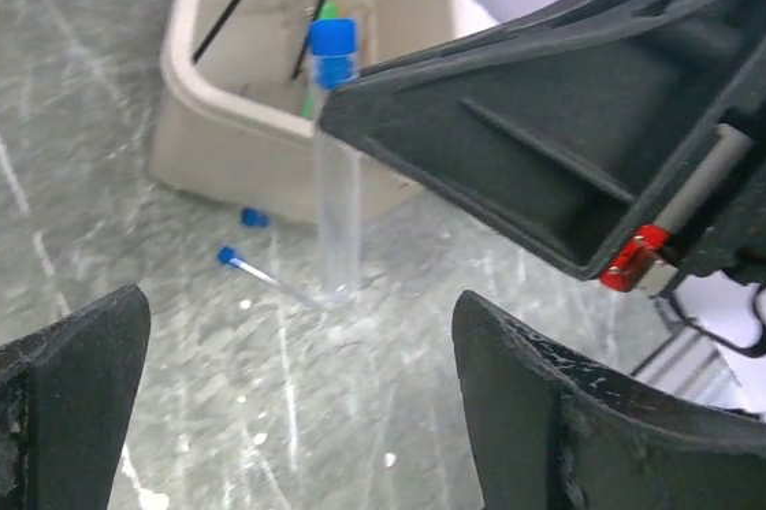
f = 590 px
If only the left half of the picture were kept, would the thin blue-capped vial located at (261,276) be cropped out?
1. yes
2. no
Answer:
2
When adding a border on one side to centre the loose blue cap located at (253,218), which side is left without a border, right or left?
1. right
2. left
Answer:
1
